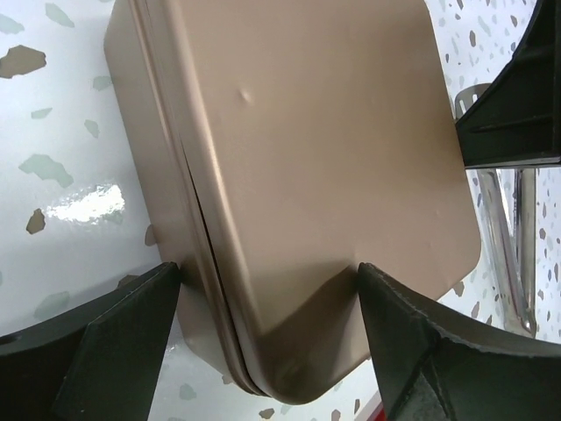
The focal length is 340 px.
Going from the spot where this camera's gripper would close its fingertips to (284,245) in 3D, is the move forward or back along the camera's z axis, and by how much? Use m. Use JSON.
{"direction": "back", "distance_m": 0.025}

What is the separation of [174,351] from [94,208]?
7.9cm

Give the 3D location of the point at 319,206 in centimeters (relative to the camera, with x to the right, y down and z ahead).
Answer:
(1.3, -0.3, 13.5)

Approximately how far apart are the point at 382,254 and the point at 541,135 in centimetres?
13.1

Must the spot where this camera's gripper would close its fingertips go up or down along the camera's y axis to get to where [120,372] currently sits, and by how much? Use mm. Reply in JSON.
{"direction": "down", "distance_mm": 19}

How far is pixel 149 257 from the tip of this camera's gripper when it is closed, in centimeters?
6.1

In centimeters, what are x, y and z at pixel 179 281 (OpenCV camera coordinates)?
(-4.6, 2.9, 14.6)

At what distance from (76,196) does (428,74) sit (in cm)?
19.7

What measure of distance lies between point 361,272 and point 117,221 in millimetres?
113

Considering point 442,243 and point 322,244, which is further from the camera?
point 442,243

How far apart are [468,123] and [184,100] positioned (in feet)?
0.634

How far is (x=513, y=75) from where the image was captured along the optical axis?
205 millimetres

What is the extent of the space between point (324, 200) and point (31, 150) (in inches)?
4.87

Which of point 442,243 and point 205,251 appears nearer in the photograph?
point 205,251

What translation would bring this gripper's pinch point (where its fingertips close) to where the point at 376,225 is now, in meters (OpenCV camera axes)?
(0.049, -0.019, 0.008)

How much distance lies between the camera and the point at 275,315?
0.118 meters

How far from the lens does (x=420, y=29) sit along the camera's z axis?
0.197 meters

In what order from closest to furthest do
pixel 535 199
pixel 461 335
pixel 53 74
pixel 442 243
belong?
pixel 461 335
pixel 53 74
pixel 442 243
pixel 535 199

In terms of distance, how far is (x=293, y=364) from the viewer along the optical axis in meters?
0.123

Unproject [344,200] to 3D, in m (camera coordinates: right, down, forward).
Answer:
(0.025, -0.005, 0.144)

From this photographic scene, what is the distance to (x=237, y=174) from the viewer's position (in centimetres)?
11.4

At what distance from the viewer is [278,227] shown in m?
0.122

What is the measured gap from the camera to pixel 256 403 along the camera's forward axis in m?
0.193

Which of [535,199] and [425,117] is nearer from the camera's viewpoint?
[425,117]

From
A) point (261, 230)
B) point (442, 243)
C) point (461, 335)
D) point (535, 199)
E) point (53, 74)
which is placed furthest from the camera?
point (535, 199)

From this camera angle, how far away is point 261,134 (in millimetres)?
122

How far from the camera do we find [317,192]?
0.136 m
